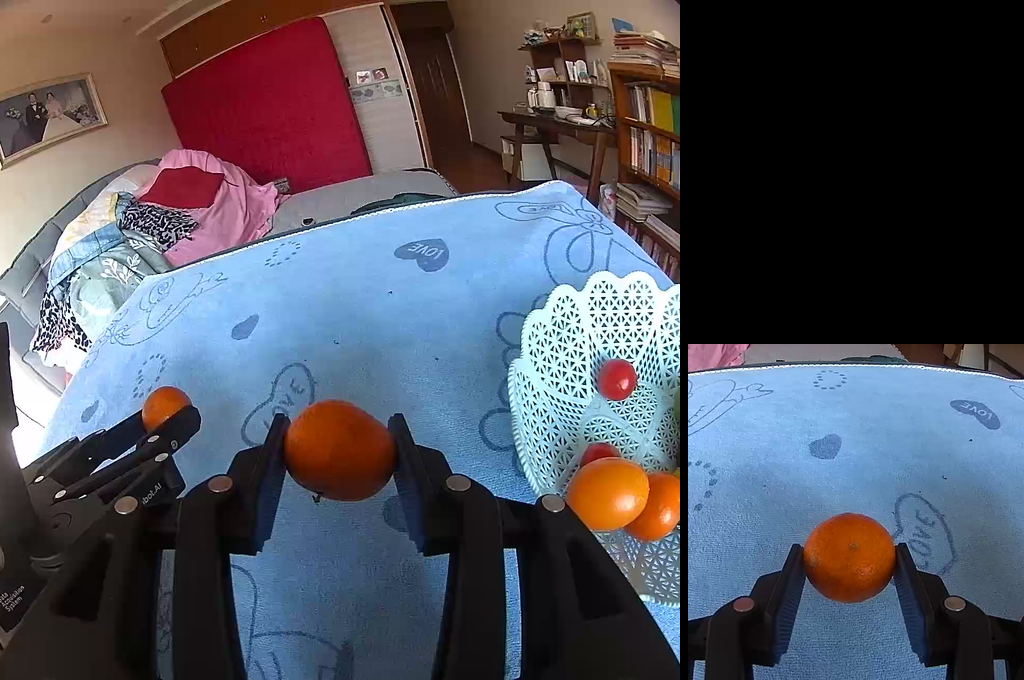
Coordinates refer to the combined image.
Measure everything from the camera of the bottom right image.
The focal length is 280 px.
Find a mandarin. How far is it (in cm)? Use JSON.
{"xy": [850, 557], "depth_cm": 10.4}
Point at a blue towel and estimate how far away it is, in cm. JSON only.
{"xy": [807, 435], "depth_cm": 27.5}
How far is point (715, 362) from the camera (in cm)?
122.2
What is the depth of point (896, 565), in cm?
11.0
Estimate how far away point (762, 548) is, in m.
0.179
